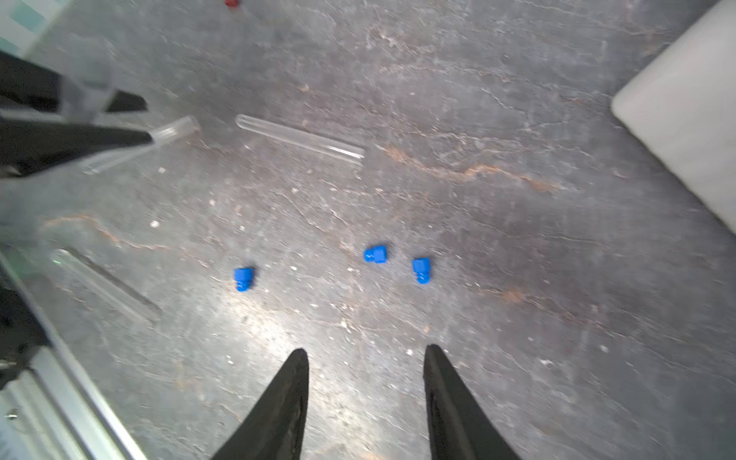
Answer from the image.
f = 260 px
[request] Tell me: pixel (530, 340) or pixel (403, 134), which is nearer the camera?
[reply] pixel (530, 340)
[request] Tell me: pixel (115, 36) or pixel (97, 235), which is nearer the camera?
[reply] pixel (97, 235)
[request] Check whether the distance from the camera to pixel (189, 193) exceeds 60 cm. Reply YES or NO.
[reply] NO
